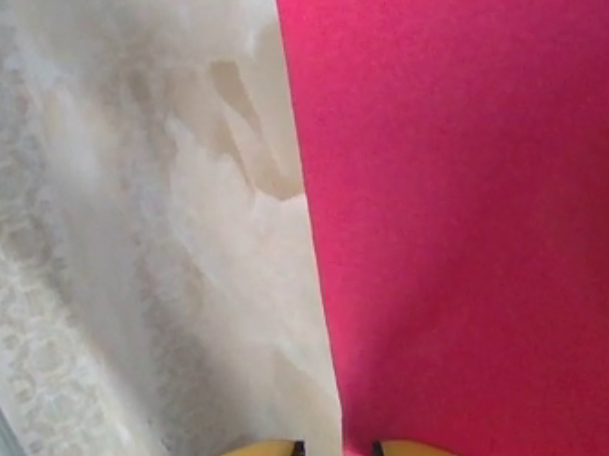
depth separation the spot at (482, 331) to the spot at (17, 209) (inches): 8
estimated depth of the spot at (473, 215) (inches): 3
depth at the spot at (479, 326) (inches): 3
